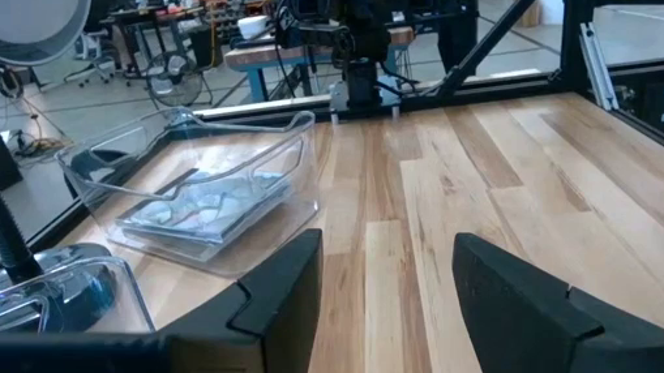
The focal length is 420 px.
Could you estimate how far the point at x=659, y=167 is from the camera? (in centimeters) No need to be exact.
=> That's 42 centimeters.
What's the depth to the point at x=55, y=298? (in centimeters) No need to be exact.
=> Roughly 37 centimeters.
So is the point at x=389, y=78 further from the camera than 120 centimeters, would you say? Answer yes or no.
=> No
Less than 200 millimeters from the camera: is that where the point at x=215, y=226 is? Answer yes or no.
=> No
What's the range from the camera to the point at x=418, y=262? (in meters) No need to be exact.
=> Estimated at 0.37 meters.
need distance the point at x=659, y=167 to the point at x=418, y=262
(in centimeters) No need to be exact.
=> It's about 29 centimeters.
